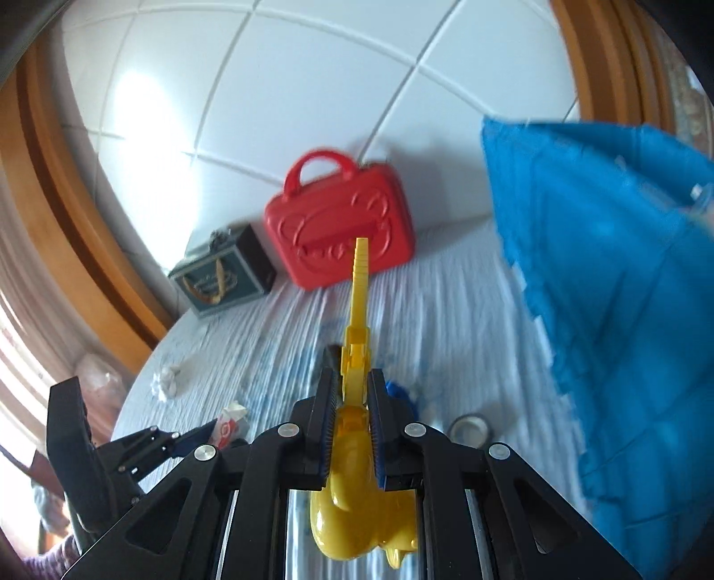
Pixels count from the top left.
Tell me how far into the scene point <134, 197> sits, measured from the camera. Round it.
25 in.
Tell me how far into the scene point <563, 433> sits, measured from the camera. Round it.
10 in.
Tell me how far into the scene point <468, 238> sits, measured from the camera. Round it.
24 in.
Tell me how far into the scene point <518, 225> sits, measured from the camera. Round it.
11 in.
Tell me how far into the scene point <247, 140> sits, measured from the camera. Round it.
22 in.
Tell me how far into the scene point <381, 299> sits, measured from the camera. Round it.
22 in.
